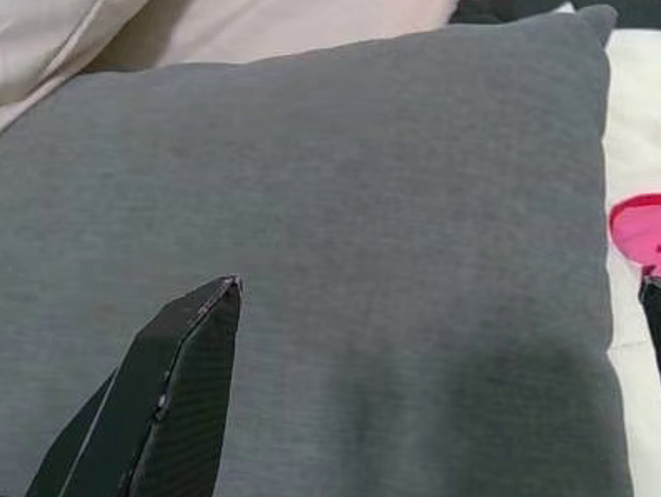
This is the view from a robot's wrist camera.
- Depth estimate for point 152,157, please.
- 294 mm
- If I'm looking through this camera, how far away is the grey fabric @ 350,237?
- 249 mm
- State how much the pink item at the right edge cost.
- Can't tell from the photo
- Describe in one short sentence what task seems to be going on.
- The gripper seems to be reaching toward a grey cushion, perhaps to pick it up or move it.
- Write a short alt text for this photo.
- Gripper over a grey cushion
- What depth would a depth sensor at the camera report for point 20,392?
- 272 mm
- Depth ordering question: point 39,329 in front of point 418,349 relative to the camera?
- No
